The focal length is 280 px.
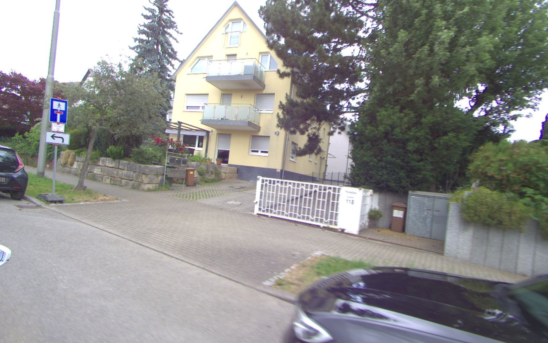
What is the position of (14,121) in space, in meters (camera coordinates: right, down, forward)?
(-19.96, -4.28, 21.58)

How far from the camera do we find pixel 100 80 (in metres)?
10.0

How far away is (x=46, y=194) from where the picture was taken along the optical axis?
9.00m

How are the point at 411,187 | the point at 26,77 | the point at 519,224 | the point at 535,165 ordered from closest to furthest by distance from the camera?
1. the point at 519,224
2. the point at 535,165
3. the point at 411,187
4. the point at 26,77

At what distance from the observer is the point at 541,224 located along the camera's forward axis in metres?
5.70

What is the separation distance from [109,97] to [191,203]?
18.1ft

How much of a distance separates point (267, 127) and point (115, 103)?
9.95 m

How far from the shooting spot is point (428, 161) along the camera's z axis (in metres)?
8.05

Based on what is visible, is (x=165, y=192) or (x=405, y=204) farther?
(x=165, y=192)

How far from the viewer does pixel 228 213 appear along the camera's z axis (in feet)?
31.3

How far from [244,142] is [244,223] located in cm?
1192

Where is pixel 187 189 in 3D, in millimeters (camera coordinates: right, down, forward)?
(-4365, 505, 13998)

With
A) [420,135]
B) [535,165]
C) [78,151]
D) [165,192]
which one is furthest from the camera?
[78,151]

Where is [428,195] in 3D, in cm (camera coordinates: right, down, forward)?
(457, 47, 839)

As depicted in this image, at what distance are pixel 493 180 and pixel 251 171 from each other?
1381cm

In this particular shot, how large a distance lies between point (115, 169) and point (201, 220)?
8.71 metres

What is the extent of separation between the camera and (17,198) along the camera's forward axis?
769 centimetres

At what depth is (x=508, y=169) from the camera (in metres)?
6.47

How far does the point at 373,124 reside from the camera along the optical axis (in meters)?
9.11

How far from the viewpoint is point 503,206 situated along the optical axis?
235 inches

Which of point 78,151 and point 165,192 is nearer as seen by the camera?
point 165,192

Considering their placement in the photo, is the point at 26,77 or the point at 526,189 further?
the point at 26,77

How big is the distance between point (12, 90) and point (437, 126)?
90.0 ft
